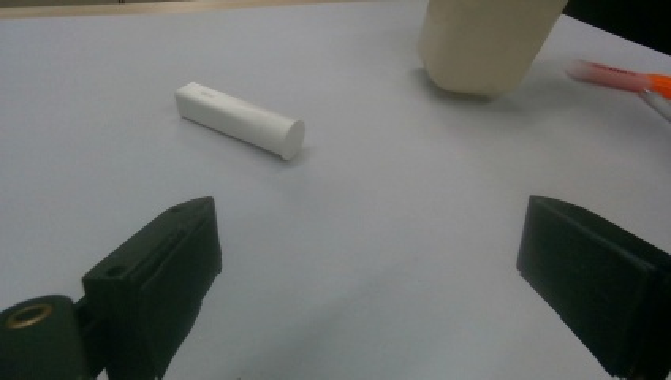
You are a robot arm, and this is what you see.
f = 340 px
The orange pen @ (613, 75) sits 363 millimetres from the camera.
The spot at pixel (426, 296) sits 162 millimetres from the camera.
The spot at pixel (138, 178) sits 192 millimetres from the camera.
